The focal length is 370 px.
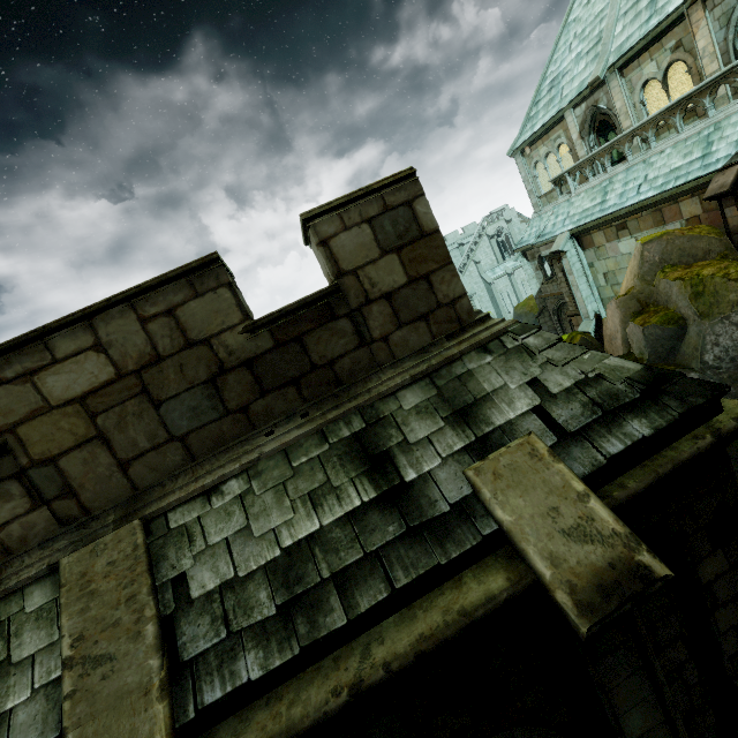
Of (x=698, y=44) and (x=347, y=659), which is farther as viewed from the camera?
(x=698, y=44)

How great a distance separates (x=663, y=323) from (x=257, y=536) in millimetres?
12932

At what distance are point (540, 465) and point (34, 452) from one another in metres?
4.89

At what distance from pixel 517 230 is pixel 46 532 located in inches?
2342

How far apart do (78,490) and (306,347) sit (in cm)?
270

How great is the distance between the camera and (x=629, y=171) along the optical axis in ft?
48.0

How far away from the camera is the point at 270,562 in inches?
133

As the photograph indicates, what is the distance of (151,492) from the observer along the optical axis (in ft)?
12.6

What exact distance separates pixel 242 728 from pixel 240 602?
818 millimetres

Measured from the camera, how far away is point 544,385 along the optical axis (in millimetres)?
3922

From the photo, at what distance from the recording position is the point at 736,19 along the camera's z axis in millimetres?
11922

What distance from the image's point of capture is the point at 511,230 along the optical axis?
49.9 metres

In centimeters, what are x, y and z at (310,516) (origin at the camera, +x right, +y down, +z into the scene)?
(-56, 141, 353)

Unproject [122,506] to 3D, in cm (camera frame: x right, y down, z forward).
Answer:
(-253, 142, 379)

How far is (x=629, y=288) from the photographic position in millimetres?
12969

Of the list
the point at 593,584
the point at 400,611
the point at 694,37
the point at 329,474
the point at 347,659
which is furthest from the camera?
the point at 694,37

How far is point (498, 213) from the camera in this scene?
49781 millimetres

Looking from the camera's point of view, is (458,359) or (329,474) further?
(458,359)

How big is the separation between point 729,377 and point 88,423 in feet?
47.3

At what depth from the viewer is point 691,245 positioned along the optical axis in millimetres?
11469

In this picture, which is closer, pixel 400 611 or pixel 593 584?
pixel 593 584

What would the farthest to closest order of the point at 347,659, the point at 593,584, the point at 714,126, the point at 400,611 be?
the point at 714,126 → the point at 400,611 → the point at 347,659 → the point at 593,584

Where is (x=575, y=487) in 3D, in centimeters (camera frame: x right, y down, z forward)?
(181, 103, 322)
